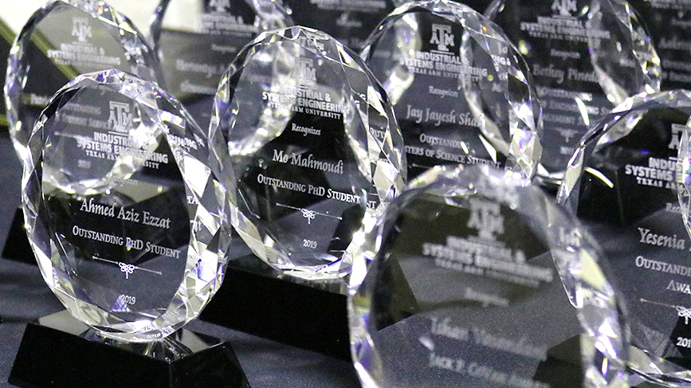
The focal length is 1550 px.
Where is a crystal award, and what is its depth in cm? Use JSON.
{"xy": [125, 205], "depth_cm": 84.4}
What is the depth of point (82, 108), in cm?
85.2
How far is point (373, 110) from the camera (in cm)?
87.8
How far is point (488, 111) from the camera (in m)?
0.997
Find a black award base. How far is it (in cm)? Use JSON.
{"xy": [281, 307], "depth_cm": 94.7}
